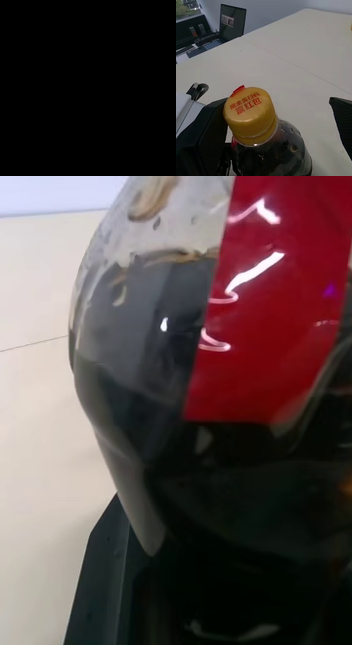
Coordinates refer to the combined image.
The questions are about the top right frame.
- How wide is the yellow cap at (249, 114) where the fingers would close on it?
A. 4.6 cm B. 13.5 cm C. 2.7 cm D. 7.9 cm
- C. 2.7 cm
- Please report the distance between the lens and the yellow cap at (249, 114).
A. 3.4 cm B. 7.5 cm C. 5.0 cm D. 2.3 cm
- B. 7.5 cm
